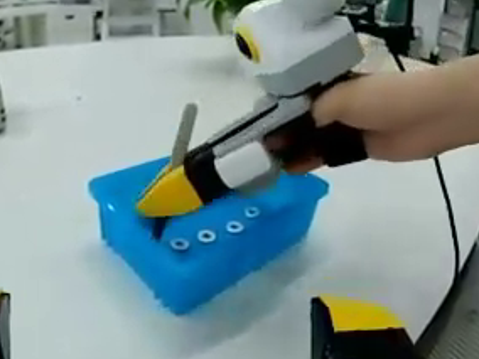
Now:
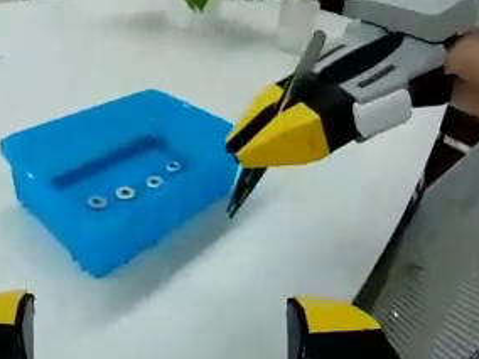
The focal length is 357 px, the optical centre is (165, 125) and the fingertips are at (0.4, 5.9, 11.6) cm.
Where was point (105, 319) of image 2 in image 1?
[183, 353]
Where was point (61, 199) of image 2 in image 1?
[145, 240]
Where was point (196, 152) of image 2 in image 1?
[274, 199]
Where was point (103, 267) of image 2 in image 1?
[185, 305]
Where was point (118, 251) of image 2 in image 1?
[199, 291]
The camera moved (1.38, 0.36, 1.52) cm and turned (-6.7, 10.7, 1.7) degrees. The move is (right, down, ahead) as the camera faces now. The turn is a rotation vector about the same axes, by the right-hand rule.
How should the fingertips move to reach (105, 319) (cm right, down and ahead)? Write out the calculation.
Same point in image 1: (183, 353)
Lens distortion: too large to triangulate
Depth ≈ 18.5 cm
Right of the camera ≈ -3.5 cm
Down from the camera ≈ 11.4 cm
From the fingertips = (right, down, depth) − fingertips = (-3.5, 11.4, 18.5) − (0.4, 5.9, 11.6) = (-3.9, 5.5, 6.9) cm
Would the fingertips close on that exact spot? no
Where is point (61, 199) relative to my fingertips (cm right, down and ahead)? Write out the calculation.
Same point in image 1: (145, 240)
Lens distortion: too large to triangulate
Depth ≈ 20.0 cm
Right of the camera ≈ -6.1 cm
Down from the camera ≈ 4.4 cm
From the fingertips = (right, down, depth) − fingertips = (-6.1, 4.4, 20.0) − (0.4, 5.9, 11.6) = (-6.5, -1.5, 8.4) cm
Would the fingertips close on that exact spot? no
